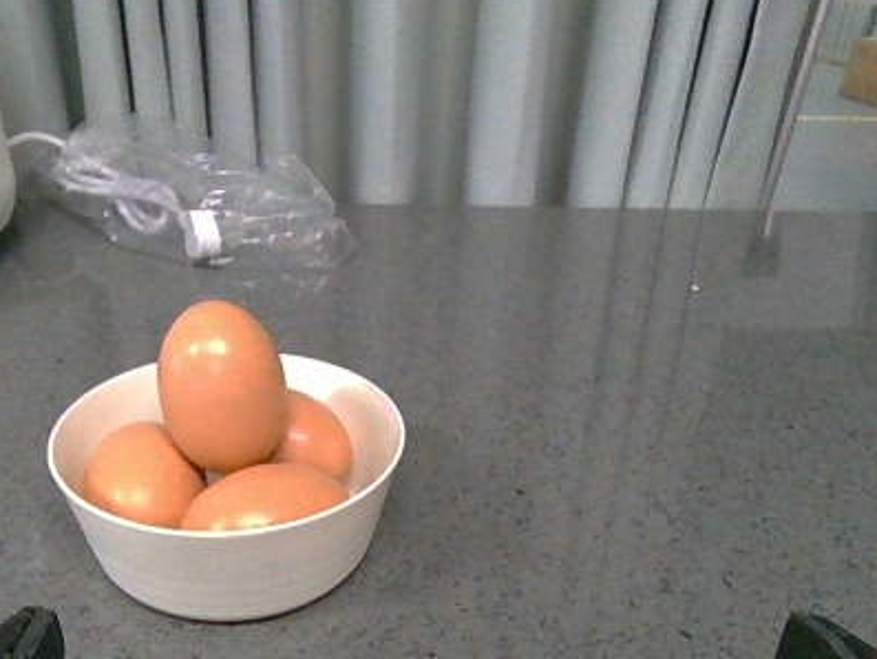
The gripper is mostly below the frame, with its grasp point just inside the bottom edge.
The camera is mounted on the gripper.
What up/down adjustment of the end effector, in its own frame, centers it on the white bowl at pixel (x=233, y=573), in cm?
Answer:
down: 9.6
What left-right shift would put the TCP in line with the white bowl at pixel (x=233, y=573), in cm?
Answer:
left: 3.8
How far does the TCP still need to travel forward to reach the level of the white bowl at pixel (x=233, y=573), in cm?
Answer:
13.2
